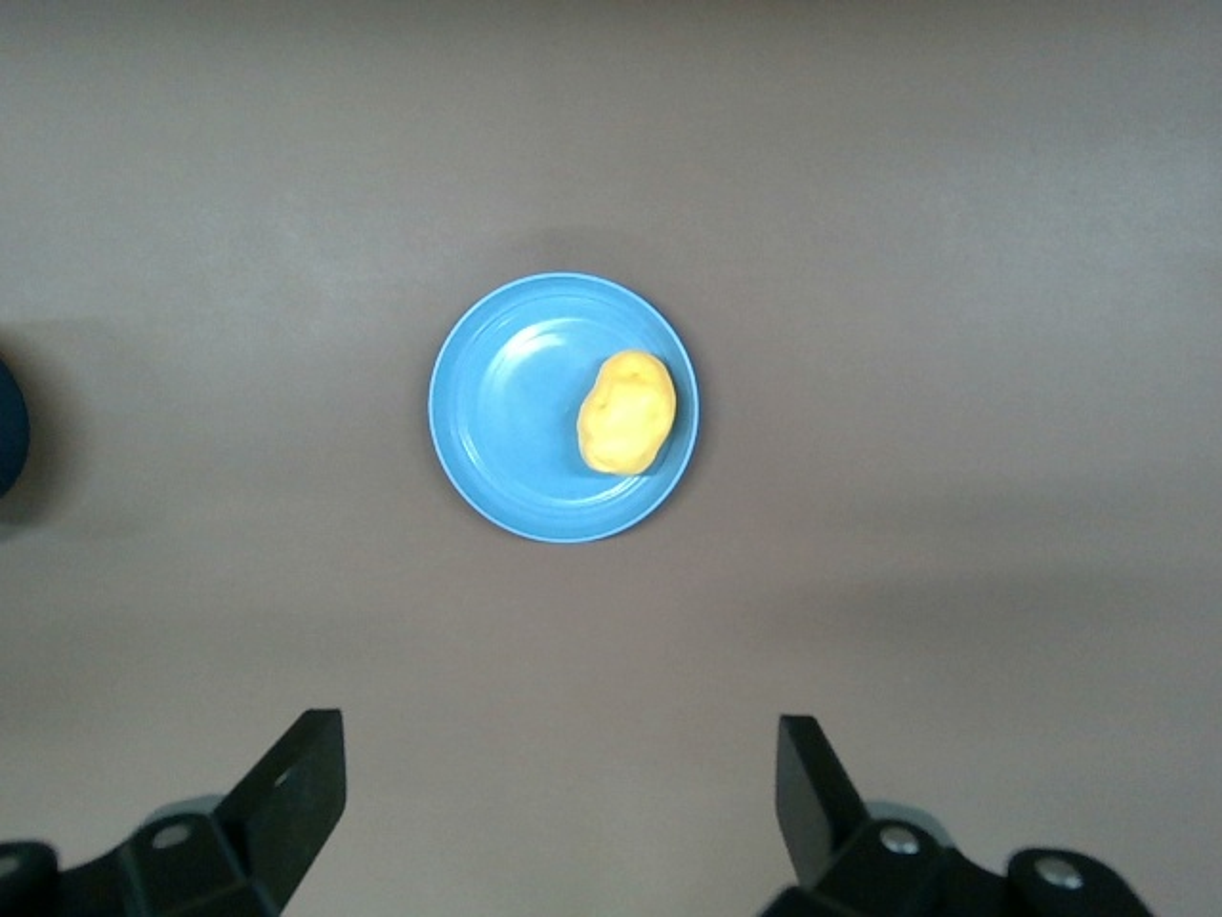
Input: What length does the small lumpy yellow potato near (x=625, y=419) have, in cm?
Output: 9.0 cm
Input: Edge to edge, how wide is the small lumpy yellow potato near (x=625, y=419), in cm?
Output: 6.2 cm
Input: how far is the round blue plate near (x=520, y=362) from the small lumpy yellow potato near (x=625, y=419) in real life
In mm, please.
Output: 102 mm
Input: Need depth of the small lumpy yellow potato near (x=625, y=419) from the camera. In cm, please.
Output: 51.6 cm
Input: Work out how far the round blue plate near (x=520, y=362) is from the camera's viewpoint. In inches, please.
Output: 22.1 in
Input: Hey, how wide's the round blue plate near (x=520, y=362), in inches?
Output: 7.8 in
